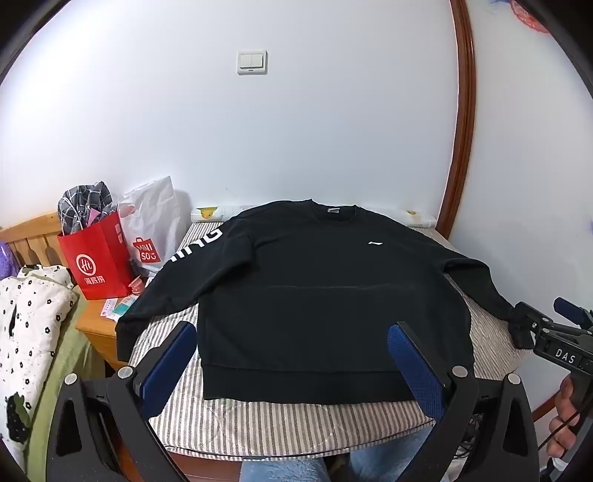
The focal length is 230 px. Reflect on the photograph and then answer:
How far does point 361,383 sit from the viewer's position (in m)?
0.285

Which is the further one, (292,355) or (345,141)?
(345,141)

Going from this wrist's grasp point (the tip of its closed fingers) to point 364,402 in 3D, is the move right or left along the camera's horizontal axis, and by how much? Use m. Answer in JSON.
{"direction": "right", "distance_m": 0.105}

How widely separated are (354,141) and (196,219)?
21.79 inches

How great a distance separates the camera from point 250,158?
24.96 inches

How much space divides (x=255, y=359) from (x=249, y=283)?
7.23 inches

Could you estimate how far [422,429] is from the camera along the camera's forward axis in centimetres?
21.6

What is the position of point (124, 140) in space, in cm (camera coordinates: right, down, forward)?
(-56.4, -38.6, 52.8)

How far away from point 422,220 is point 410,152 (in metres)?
0.254

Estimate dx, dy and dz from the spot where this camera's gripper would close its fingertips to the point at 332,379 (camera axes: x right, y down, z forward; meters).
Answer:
(0.059, 0.147, 0.163)

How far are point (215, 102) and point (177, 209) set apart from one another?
35.0 centimetres

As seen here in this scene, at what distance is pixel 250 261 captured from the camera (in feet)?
1.688

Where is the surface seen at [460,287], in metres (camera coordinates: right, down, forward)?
(0.425, 0.082, 0.451)

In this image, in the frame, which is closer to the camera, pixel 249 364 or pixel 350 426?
pixel 350 426

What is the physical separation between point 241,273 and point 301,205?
1.034 feet

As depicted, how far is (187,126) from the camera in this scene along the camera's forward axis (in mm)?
554

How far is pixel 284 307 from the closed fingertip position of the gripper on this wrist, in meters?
0.288

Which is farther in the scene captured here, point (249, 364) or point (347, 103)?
point (347, 103)

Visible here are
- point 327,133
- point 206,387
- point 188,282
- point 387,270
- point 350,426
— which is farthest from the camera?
point 327,133

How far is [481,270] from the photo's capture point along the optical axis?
0.411 m

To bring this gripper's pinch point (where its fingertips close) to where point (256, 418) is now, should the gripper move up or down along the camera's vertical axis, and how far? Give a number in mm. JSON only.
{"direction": "down", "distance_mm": 181}

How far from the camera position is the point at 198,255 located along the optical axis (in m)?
0.535

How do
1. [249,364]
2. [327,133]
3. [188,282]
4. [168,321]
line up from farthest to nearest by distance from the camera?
[327,133]
[188,282]
[168,321]
[249,364]

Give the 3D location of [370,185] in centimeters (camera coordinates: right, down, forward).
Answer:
(26.6, -23.8, 71.5)

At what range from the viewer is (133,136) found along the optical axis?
20.90 inches

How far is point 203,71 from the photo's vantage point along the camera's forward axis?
1.531 feet

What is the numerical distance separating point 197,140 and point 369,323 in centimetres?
66.9
